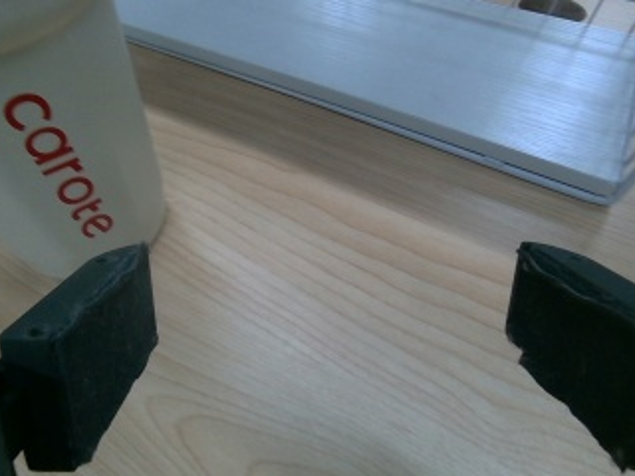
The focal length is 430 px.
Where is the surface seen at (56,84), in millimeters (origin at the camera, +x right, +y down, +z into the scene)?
(-74, -44, 118)

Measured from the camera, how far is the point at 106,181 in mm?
152

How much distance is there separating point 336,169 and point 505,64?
0.132 metres

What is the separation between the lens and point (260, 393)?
16.0 centimetres

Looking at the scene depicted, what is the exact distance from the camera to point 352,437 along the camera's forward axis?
0.152 m

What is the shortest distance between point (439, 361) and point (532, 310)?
9.1 cm

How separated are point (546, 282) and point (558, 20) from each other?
0.299 meters

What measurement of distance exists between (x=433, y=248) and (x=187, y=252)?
11.3cm

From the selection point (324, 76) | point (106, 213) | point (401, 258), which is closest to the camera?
point (106, 213)

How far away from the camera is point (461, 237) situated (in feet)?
0.675

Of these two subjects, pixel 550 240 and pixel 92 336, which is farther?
pixel 550 240

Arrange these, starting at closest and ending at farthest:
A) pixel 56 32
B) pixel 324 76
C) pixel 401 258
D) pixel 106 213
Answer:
pixel 56 32, pixel 106 213, pixel 401 258, pixel 324 76

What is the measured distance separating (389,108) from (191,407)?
0.596ft

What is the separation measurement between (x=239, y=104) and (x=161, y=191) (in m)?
0.094

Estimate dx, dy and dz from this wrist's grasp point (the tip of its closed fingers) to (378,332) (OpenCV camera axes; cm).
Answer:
(2.1, 3.2, 6.4)

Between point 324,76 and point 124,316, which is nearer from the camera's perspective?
point 124,316

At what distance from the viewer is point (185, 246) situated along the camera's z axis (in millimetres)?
198

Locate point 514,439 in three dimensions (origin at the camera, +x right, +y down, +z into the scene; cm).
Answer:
(6.9, 7.1, 15.4)

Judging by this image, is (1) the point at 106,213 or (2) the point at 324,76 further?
(2) the point at 324,76

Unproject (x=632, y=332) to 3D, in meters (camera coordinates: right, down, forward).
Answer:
(0.047, 0.014, 0.066)

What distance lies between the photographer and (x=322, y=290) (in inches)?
7.34

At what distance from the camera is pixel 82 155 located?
139mm

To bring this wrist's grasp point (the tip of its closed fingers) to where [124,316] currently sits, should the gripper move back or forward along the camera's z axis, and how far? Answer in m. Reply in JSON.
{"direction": "back", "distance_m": 0.035}

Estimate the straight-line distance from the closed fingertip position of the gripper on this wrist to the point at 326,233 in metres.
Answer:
0.092

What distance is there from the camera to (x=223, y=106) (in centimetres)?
26.1

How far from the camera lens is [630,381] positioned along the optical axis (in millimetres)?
67

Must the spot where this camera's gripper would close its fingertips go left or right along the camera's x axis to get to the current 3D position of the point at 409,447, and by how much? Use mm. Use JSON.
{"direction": "right", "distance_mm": 29}
